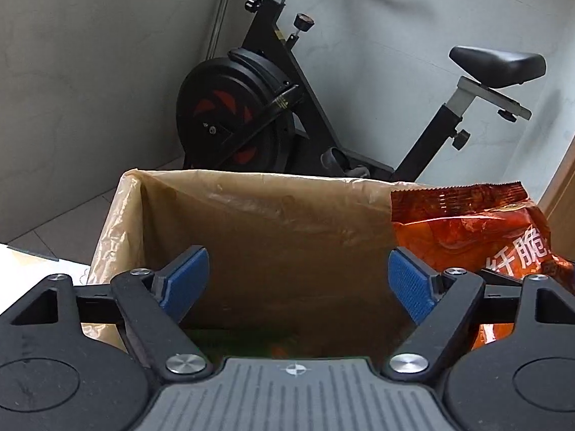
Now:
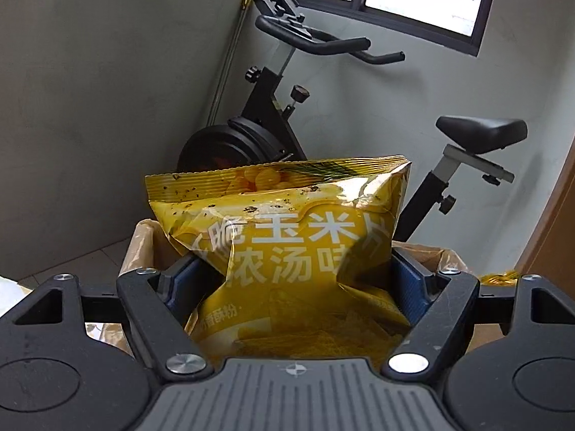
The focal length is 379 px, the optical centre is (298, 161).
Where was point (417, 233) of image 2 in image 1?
[429, 169]
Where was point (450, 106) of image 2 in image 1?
[463, 36]
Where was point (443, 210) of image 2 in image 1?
[457, 145]
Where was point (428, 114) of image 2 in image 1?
[440, 45]
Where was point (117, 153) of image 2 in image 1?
[113, 94]
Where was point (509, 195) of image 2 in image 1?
[525, 132]
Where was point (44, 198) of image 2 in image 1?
[39, 148]
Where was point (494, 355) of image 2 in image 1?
on the gripper
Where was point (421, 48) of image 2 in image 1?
out of view
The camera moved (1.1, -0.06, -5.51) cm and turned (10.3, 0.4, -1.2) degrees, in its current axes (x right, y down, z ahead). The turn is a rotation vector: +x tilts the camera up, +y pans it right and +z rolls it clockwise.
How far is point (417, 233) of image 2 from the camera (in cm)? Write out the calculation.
Match in image 1: (429, 169)
Lens distortion: too large to triangulate
Depth ~ 128.3 cm
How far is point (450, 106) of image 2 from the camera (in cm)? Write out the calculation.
Match in image 1: (463, 36)
Lens distortion: too large to triangulate
Depth ~ 115.6 cm
